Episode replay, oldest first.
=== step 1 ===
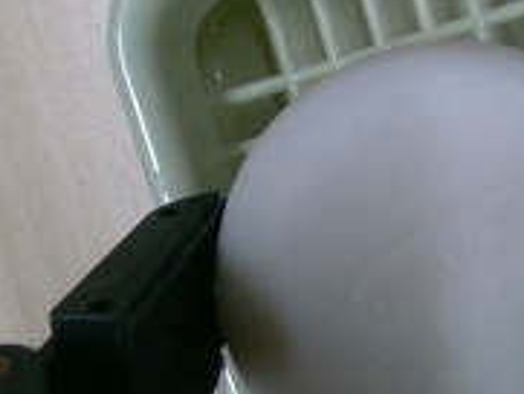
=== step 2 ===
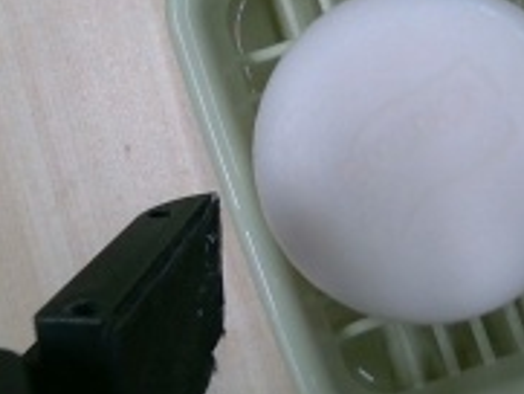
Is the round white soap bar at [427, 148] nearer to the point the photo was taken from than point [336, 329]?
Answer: Yes.
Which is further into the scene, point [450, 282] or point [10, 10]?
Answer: Point [10, 10].
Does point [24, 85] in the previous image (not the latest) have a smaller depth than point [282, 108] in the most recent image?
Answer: No.
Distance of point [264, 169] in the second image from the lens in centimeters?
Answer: 11.8cm.
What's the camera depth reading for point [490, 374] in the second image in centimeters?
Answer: 13.5cm.
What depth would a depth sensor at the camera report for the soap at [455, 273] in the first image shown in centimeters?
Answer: 6.5cm.
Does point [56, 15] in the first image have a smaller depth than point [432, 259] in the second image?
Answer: No.
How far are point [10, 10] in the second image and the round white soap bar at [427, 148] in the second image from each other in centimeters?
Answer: 12.8cm.
